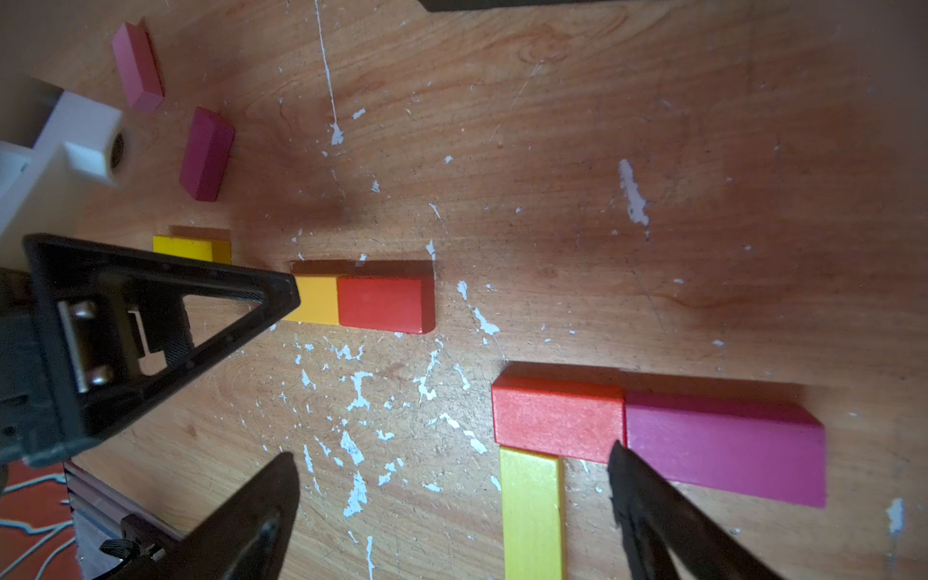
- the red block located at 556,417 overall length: 6 cm
